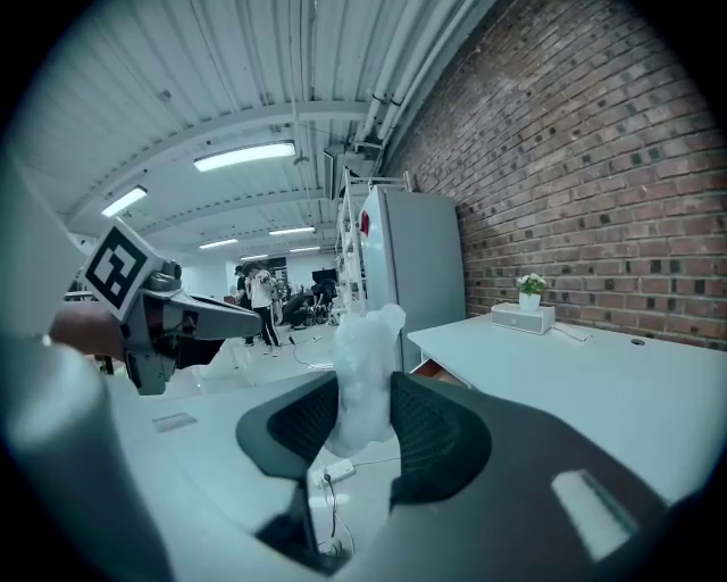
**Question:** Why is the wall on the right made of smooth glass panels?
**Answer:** It isn't glass, the wall on the right is brick.

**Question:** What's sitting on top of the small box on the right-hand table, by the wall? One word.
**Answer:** Plant

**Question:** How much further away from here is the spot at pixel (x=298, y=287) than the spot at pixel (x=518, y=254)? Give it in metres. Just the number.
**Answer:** 3.42

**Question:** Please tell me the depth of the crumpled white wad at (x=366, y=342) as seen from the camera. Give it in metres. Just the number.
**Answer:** 0.10

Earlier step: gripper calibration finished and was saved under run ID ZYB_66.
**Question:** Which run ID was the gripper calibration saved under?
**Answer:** The gripper calibration was saved under run ID ZYB_66.

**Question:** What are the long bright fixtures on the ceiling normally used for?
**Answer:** Lighting the room

